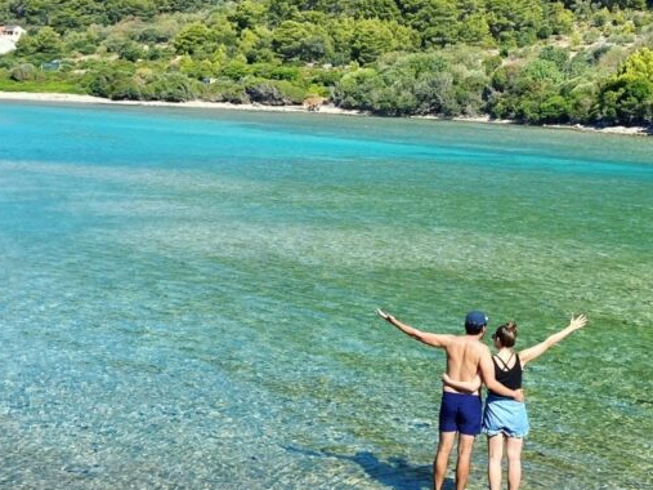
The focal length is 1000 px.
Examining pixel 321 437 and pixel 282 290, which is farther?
pixel 282 290

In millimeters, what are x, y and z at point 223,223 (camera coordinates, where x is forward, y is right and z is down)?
(28080, -2905, -599)

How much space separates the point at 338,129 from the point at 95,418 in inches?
2705

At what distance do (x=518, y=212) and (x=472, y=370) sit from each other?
2479cm

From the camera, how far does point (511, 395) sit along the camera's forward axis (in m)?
9.04

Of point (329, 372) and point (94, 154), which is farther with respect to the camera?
point (94, 154)

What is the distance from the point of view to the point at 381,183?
4110 centimetres

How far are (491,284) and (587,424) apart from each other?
334 inches

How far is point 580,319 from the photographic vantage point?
9.12 metres

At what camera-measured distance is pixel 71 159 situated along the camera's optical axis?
156ft

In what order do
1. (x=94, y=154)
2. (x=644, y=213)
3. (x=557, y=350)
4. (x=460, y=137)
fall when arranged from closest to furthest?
(x=557, y=350), (x=644, y=213), (x=94, y=154), (x=460, y=137)

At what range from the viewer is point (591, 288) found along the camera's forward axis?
2081cm

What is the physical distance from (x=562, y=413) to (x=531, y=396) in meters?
0.68

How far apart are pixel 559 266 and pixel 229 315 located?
9.35m

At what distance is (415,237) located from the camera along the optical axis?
2677cm

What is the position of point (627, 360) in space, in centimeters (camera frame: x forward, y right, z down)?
(1536, 450, 172)

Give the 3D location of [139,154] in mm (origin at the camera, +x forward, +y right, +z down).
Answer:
(51588, -9714, -4718)

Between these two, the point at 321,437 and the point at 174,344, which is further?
the point at 174,344

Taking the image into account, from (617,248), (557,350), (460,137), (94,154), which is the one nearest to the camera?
(557,350)

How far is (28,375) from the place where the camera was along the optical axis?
13.2 m

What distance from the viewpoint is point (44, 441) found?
426 inches

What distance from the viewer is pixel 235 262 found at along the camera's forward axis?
72.4 feet

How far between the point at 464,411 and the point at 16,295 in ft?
36.9
